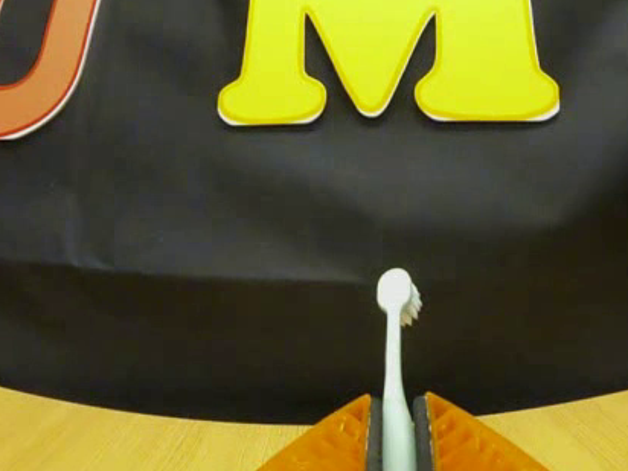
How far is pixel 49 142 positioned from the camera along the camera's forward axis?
449mm

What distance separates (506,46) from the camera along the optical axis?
1.341 ft

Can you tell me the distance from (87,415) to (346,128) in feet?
1.37

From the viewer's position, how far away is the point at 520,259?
0.42 metres

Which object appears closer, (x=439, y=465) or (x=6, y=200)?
(x=439, y=465)

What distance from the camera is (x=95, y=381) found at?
1.505 ft

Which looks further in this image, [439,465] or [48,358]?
[48,358]

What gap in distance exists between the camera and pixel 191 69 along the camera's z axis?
44.8cm

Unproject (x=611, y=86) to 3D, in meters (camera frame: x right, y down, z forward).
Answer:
(0.292, -0.167, 0.396)

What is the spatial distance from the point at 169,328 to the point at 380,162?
10.45 inches

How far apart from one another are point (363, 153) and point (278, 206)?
0.09m

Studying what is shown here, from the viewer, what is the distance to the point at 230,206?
44.0 cm

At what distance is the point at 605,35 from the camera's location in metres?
0.39

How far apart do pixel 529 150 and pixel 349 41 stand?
0.675 ft

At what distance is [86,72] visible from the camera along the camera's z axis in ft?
1.48

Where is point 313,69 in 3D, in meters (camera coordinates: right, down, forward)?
(-0.005, -0.175, 0.432)

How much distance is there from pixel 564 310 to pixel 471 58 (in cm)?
29.3

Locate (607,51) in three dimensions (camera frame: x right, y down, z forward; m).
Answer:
(0.292, -0.212, 0.395)

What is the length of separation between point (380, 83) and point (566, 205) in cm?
21.8

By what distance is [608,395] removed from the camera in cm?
42.9
